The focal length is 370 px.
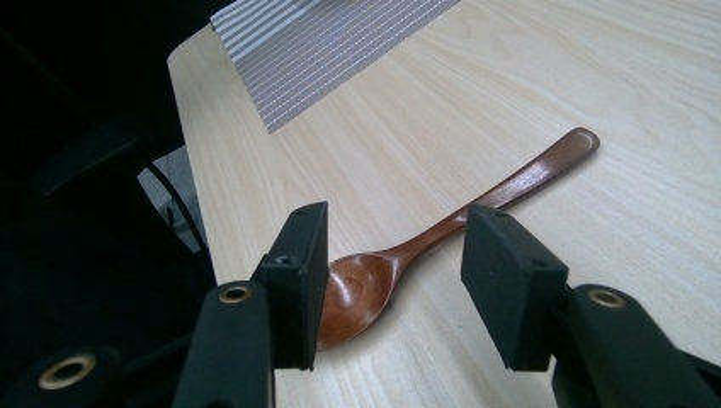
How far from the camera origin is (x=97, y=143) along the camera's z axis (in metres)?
0.40

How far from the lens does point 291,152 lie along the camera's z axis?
27.5 cm

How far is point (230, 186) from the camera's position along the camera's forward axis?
0.932 ft

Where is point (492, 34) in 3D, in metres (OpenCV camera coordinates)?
(0.092, -0.118, 0.257)

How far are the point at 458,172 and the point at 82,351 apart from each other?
18.3cm

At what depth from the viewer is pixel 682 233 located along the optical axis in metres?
0.15

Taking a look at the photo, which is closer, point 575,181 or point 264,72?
point 575,181

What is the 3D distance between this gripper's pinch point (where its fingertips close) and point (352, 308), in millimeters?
77

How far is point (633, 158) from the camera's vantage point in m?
0.17

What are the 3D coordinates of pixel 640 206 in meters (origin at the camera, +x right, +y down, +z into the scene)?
(0.121, 0.001, 0.159)

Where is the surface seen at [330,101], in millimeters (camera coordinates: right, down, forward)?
(-23, -81, 291)

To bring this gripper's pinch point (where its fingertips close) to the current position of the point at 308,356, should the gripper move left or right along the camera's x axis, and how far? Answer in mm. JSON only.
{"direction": "left", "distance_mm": 20}

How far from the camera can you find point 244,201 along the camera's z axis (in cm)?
26.7

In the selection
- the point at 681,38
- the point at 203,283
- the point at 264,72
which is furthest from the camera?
the point at 203,283

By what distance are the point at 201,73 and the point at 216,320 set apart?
42.5 cm

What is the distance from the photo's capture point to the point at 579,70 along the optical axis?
21.0 cm

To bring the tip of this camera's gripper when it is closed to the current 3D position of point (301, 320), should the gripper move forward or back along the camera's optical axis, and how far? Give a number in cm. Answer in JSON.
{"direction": "back", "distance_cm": 3.8}

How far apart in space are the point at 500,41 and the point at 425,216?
14.1cm

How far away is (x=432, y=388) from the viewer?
153 millimetres

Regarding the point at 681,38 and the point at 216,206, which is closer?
the point at 681,38

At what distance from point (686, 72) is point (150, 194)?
172.4 centimetres

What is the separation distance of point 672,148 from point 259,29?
39.8 centimetres

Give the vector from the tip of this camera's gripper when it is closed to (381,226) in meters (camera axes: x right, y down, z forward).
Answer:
(0.003, 0.006, 0.095)

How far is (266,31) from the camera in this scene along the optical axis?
16.01 inches

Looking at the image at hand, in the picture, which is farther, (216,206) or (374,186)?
(216,206)

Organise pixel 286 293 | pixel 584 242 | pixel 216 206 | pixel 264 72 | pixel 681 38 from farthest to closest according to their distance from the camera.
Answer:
pixel 264 72 > pixel 216 206 > pixel 681 38 > pixel 584 242 > pixel 286 293

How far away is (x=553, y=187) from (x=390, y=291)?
0.09m
